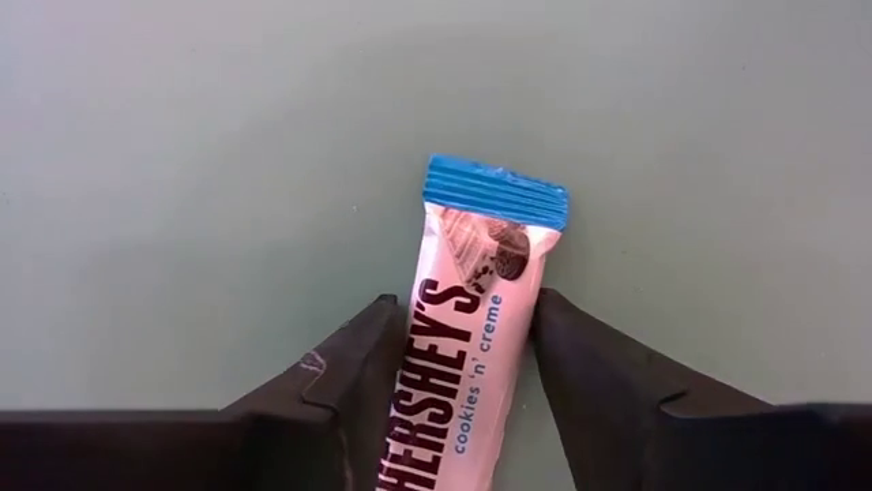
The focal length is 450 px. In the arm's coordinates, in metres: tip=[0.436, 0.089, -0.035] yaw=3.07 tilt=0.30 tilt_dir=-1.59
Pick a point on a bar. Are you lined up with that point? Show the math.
Bar: pixel (469, 347)
Going straight down, the gripper lands at: (477, 321)
Error right in the image ≈ -0.003 m
Error up in the image ≈ -0.001 m
Image right, in the arm's axes = (cos(yaw), sin(yaw)) = (cos(3.07), sin(3.07)) = (-0.997, 0.072)
Image up, in the arm's axes = (-sin(yaw), cos(yaw)) = (-0.072, -0.997)
Move = error right × image right + error up × image up = -0.003 × (-0.997, 0.072) + (-0.001) × (-0.072, -0.997) = (0.003, 0.001) m
Goal = tip + move = (0.436, 0.089) + (0.003, 0.001) = (0.439, 0.090) m
Length of the move = √(0.003² + 0.001²) = 0.003 m
Lined up (within 0.02 m)? 0.003 < 0.02, so yes
